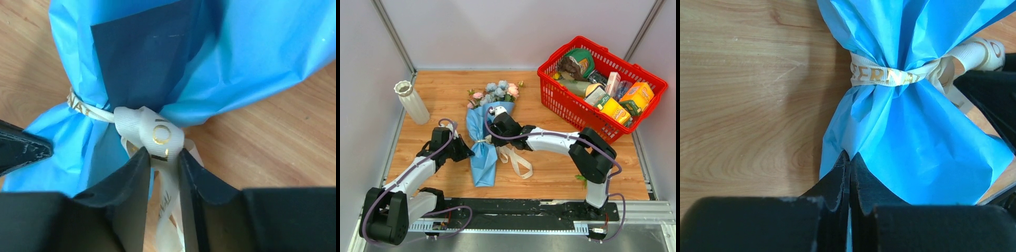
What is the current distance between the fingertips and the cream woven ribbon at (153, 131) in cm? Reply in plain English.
Approximately 2.5 cm.
